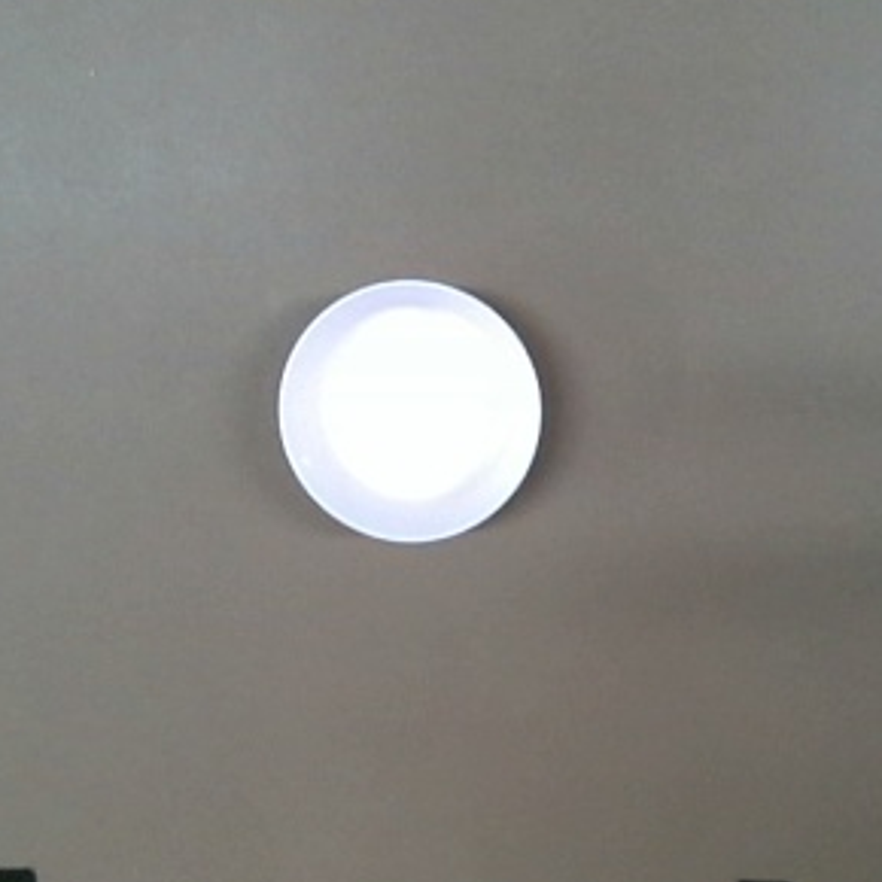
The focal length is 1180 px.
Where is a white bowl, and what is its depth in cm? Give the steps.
Position in the image: (409, 396)
Endpoints: (410, 281), (410, 542)
Apparent size = 542 − 281 = 261 px
Physical size ≈ 12.3 cm
Distance from the camera = focal length × physical size / apparent size = 1180 × 12.3 / 261 = 55.6 cm
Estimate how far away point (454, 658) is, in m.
0.60
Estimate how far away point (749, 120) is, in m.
0.55
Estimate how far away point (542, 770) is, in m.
0.61
